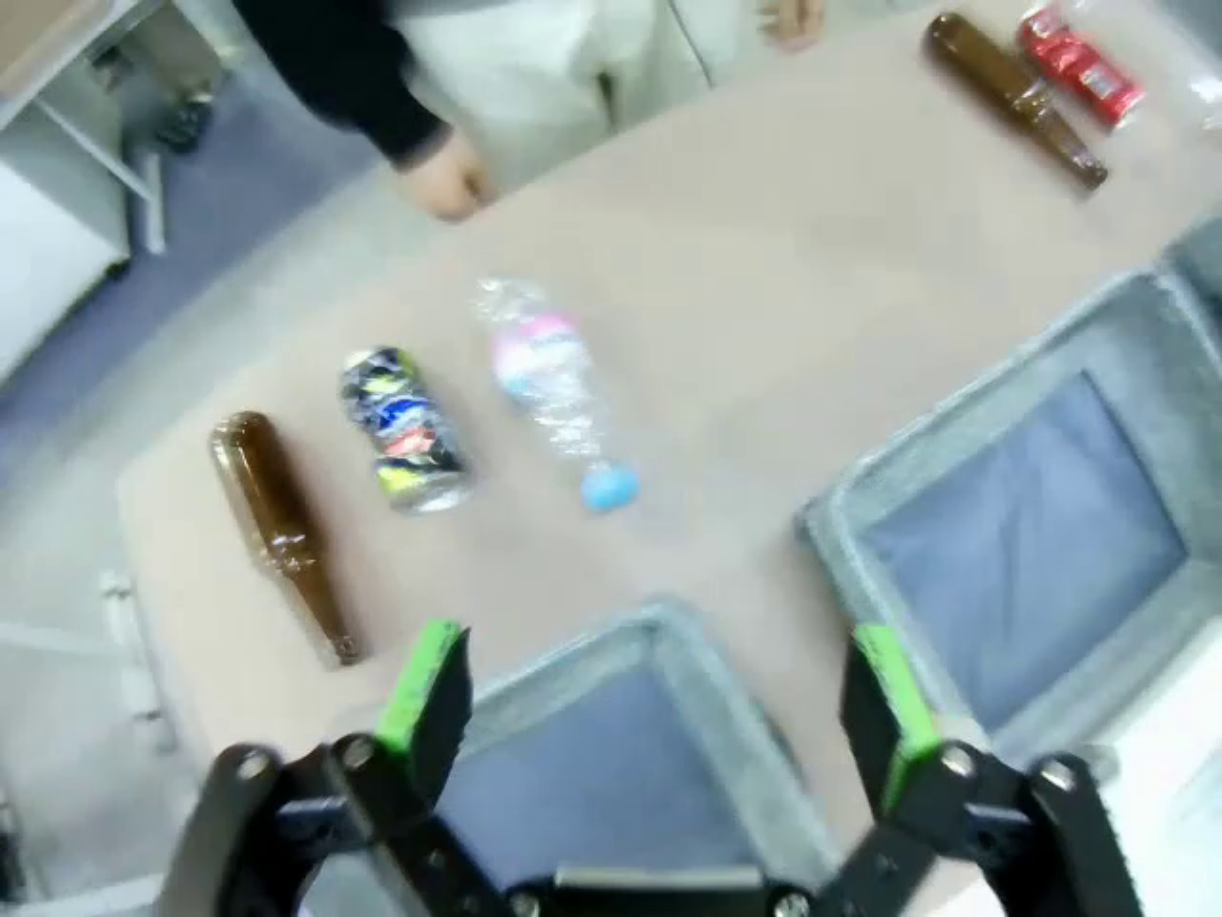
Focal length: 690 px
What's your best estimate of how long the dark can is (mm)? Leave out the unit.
120
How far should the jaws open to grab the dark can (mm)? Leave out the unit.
52
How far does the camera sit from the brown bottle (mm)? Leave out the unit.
435
